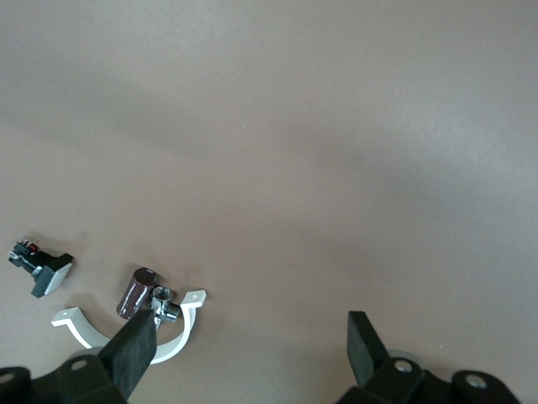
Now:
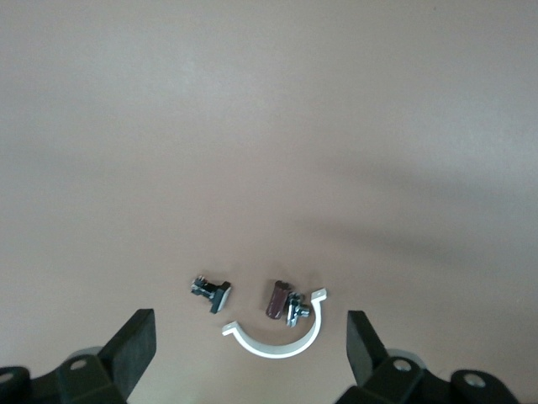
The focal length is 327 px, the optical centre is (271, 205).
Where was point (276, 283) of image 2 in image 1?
[137, 271]
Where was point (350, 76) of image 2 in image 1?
out of view
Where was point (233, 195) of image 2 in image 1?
[86, 131]
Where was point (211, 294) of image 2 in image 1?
[37, 268]
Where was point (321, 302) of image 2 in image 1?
[196, 308]
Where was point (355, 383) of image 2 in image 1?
on the gripper
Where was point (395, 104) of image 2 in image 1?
[361, 49]
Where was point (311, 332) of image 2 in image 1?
[176, 341]
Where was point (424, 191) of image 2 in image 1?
[369, 191]
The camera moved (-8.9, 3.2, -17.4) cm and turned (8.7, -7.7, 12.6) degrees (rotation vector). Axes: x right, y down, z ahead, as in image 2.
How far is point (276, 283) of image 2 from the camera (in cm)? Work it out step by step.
In image 1: (137, 271)
Lens distortion: small
Without the rotation = (137, 271) rotated by (-8.7, 7.7, -12.6) degrees = (203, 344)
Shift in x = 203 - 276 = -73 px
Pixels from centre = 203 - 271 = -68 px
Depth = (focal length * move right - pixels from centre * move ahead) / shift = (327 * (-8.9) - (-68) * (-17.4)) / (-73) = (-2910.3 - 1183.2) / (-73) = -4093.5 / (-73) = 56.1 cm
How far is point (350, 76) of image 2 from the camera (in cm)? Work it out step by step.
In image 1: out of view, so can't triangulate
Depth by eye: about 48.1 cm
